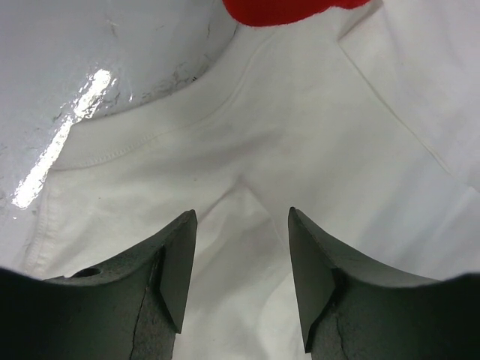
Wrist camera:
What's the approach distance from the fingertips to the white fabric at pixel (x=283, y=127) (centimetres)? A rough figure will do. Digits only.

7

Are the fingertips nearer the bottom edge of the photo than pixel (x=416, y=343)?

nope

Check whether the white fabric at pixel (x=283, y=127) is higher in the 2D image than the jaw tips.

yep

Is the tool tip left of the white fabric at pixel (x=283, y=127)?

yep

